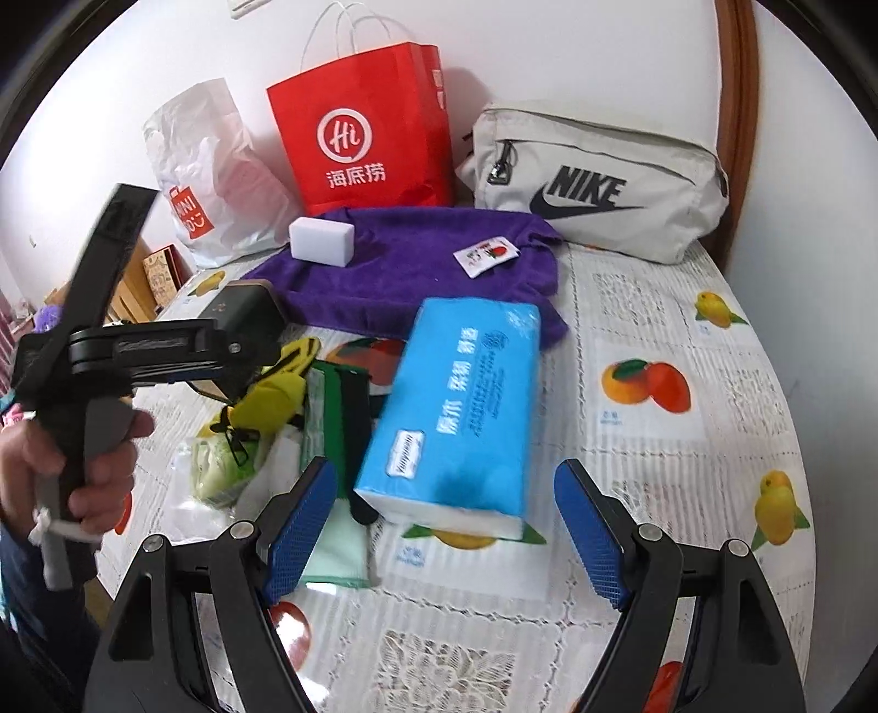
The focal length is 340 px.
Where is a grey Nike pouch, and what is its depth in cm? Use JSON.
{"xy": [617, 184], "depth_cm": 31.4}
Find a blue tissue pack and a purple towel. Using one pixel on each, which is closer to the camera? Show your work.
Blue tissue pack: at (446, 461), depth ≈ 16.5 cm
Purple towel: at (404, 261), depth ≈ 39.4 cm
Comparison: 16.5 < 39.4
Closer: blue tissue pack
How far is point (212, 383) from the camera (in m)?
0.260
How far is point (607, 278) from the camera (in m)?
0.337
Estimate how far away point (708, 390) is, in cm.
23.0
